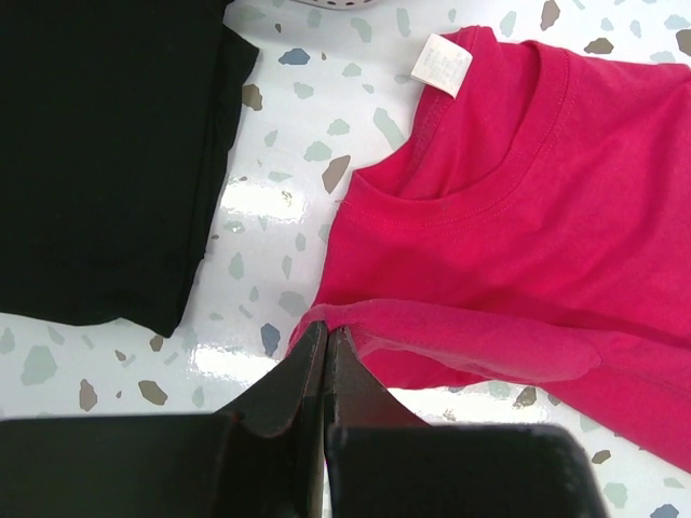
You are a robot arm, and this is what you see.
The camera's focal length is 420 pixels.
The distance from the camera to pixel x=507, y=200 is 0.267 m.
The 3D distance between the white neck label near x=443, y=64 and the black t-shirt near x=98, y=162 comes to 0.210 m.
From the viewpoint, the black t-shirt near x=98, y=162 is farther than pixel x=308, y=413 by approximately 0.172 m.
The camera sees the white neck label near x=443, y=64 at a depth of 0.239 m.
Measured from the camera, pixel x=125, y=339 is 0.273 m away.
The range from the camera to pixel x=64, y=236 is 0.248 m.
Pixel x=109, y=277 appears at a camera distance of 0.251 m.
